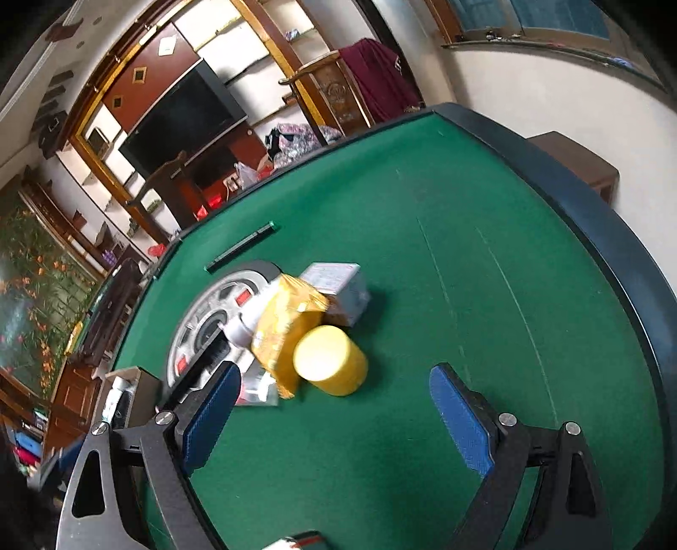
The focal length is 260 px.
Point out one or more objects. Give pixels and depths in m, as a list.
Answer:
- yellow packet [287, 325]: 0.183 m
- yellow jar [329, 359]: 0.160 m
- white carton [338, 283]: 0.184 m

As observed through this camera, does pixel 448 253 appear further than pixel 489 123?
No

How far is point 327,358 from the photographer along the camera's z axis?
6.33 inches

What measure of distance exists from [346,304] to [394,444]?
4.00 inches

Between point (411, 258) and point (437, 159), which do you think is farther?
point (437, 159)

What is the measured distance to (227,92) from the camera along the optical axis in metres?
1.411

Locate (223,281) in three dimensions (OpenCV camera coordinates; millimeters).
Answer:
(-163, -15, 359)

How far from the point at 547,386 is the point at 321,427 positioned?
0.151m

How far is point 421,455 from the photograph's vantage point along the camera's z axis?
4.89 inches

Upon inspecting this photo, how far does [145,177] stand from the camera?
1.838m

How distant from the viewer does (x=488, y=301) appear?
6.36 inches

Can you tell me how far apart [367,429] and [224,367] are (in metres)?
0.101

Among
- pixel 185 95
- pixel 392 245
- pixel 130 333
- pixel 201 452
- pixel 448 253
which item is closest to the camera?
pixel 201 452

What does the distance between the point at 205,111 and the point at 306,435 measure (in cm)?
226.6

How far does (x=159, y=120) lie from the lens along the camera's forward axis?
1.459m

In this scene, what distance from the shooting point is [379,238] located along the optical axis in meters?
0.256

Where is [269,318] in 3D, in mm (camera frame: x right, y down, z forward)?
(-52, 21, 203)

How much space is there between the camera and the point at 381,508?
11.2cm
